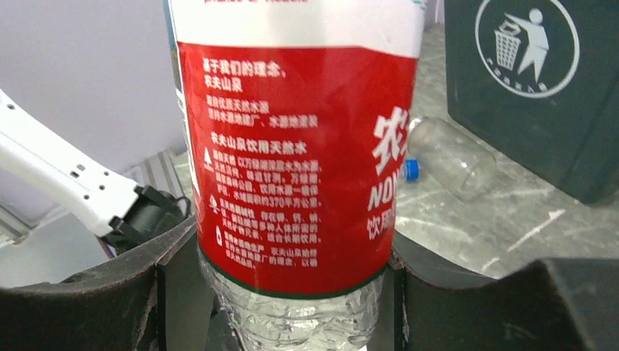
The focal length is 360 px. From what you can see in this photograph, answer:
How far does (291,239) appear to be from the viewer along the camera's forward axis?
75 mm

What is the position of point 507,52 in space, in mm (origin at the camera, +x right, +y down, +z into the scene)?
(235, -146, 423)

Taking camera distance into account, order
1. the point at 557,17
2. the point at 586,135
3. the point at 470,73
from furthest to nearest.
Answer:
1. the point at 470,73
2. the point at 586,135
3. the point at 557,17

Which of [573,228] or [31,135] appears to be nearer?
[31,135]

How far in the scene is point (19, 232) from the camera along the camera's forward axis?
645mm

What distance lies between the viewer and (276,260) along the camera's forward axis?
0.252ft

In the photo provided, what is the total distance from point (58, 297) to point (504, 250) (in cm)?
48.5

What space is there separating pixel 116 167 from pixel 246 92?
2.426 feet

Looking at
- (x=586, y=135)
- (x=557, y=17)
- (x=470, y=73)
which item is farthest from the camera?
(x=470, y=73)

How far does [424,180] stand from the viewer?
1.777 feet

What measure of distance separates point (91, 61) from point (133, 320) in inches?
24.72

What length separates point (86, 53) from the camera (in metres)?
0.56

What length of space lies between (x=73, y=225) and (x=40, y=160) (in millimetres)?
335

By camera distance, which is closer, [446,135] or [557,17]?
[557,17]

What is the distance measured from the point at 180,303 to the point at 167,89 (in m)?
0.64

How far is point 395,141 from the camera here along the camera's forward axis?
77mm

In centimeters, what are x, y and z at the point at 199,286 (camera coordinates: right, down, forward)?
(-3.4, 3.4, 11.1)

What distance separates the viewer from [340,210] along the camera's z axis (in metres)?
0.07

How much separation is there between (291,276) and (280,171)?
2.4 centimetres

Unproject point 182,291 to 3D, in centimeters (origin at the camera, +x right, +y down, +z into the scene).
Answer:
(-3.4, 3.1, 9.6)

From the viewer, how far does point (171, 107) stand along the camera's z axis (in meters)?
0.68

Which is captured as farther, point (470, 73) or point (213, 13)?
point (470, 73)

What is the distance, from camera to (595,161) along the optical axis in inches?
15.96
